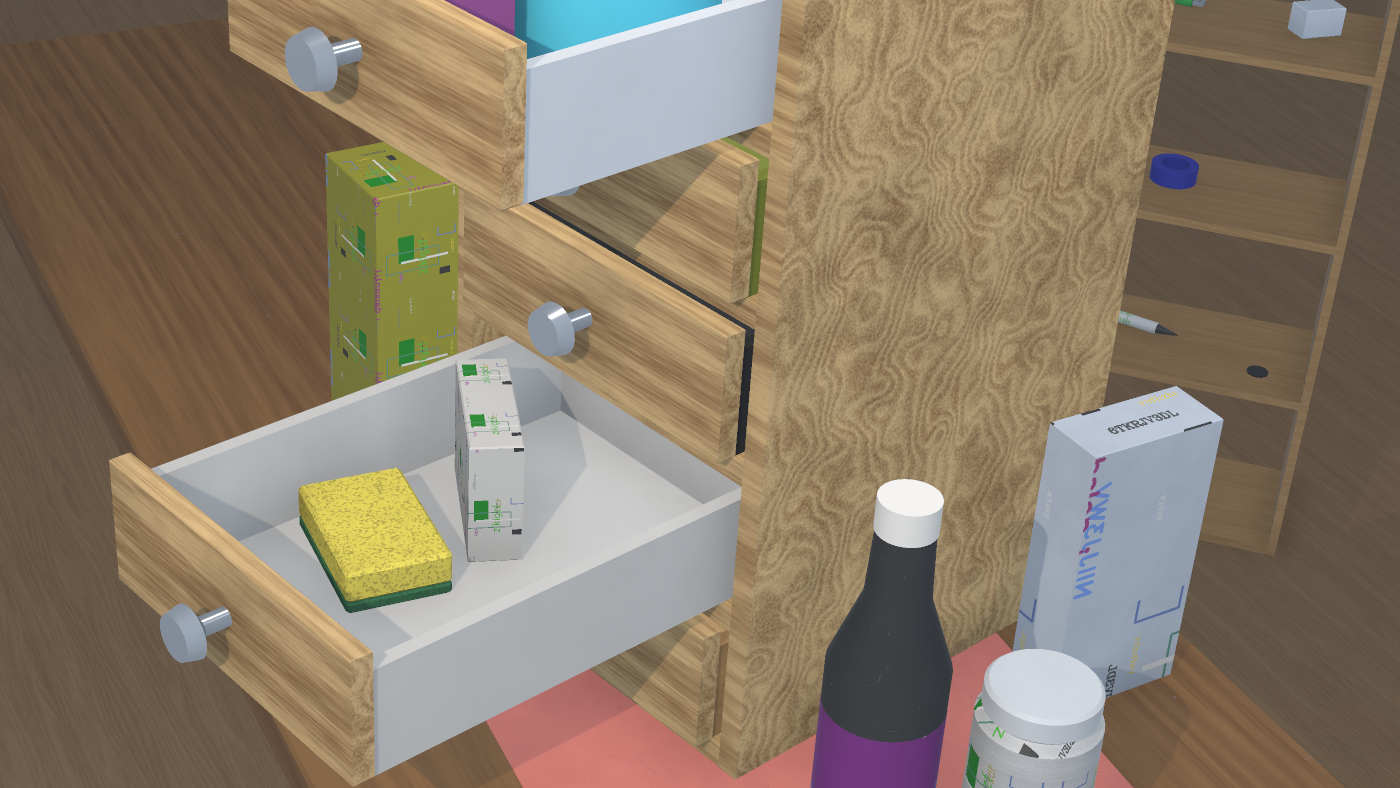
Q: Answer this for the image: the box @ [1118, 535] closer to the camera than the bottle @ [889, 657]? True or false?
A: False.
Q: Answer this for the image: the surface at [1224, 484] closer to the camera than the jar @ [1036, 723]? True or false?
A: False.
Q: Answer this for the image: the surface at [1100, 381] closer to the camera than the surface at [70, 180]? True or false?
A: True.
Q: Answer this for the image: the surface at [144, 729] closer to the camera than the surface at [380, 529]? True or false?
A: False.
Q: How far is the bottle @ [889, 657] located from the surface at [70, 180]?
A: 0.95 metres.
